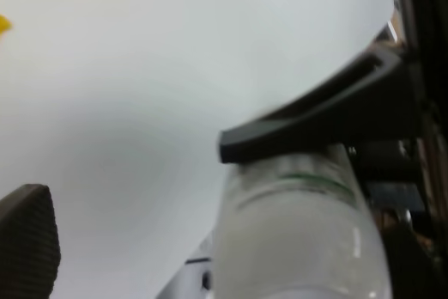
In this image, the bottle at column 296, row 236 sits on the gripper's right.
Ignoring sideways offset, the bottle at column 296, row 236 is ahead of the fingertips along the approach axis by 0.018 metres.
